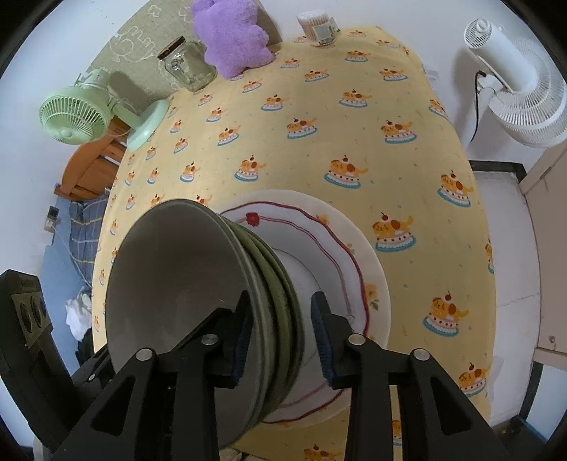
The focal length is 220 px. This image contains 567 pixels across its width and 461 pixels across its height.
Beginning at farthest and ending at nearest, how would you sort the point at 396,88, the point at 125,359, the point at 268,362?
the point at 396,88, the point at 125,359, the point at 268,362

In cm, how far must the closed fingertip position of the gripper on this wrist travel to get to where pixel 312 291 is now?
4.0

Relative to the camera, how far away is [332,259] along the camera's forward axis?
0.462 feet

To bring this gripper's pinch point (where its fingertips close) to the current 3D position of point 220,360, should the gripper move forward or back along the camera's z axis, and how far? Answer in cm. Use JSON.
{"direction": "back", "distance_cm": 6.1}

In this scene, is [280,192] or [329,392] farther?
[280,192]

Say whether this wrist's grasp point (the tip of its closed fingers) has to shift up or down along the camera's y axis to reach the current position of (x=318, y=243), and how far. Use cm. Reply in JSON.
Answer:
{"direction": "up", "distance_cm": 3.7}

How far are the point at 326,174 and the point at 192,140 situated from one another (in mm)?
253

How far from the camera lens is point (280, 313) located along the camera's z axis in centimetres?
8.0

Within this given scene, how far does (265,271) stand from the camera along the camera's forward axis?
8.5 cm

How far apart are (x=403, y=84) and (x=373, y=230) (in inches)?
8.44

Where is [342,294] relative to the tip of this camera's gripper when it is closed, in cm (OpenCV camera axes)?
(3.8, -0.4, 0.5)

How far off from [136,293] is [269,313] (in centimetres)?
10.3

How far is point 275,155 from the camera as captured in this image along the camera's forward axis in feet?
0.794

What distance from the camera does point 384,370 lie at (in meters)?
0.057

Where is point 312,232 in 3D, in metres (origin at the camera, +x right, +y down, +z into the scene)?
(0.021, -0.007, 0.150)

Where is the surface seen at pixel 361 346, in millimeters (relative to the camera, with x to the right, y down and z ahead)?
(29, 38, 69)

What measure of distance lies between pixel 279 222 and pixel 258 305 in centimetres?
10.1

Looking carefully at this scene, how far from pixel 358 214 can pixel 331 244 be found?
6.6 centimetres

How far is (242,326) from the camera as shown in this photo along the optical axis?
82 mm

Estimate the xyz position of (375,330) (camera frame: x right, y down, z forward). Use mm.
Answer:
(60, 56, 124)

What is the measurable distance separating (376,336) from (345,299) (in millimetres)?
34

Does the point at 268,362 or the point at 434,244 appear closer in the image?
the point at 268,362

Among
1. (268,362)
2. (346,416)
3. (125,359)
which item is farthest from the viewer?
(346,416)

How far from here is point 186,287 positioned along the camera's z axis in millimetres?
134

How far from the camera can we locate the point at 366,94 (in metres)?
0.215

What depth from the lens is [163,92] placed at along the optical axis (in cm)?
44.7

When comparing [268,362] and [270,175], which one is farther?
[270,175]
